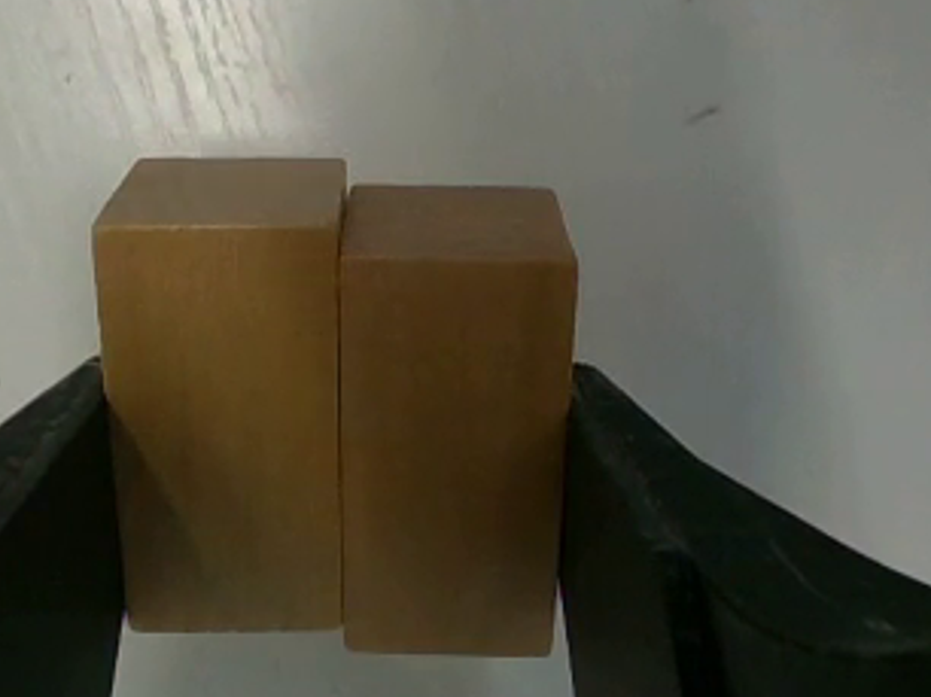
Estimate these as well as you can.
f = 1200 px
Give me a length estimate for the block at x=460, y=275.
In real life, the block at x=460, y=275 is about 5.4 centimetres long.

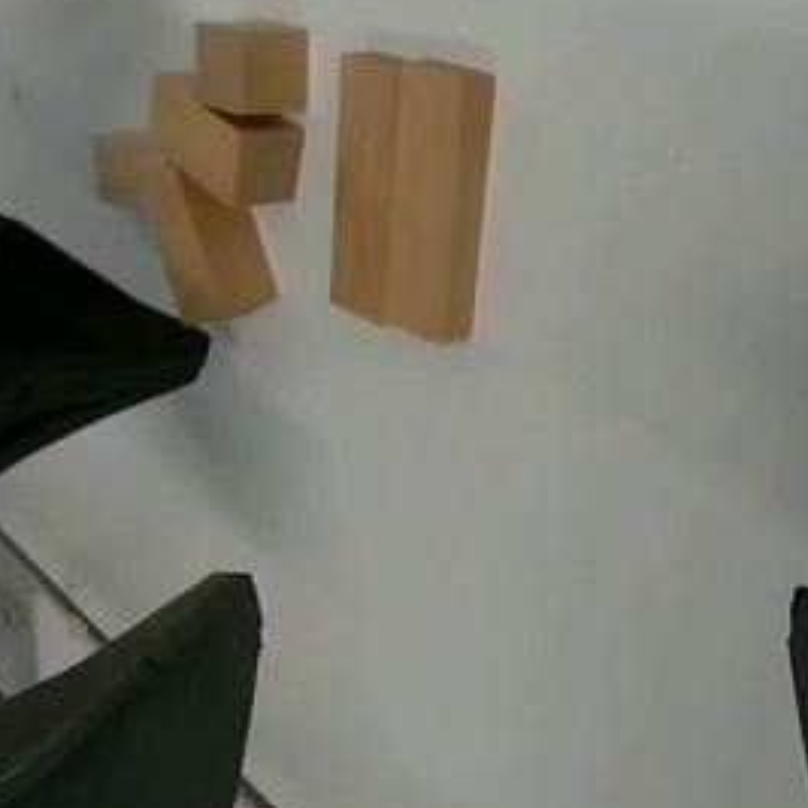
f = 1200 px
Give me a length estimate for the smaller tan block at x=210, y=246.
In real life, the smaller tan block at x=210, y=246 is about 4.8 centimetres long.

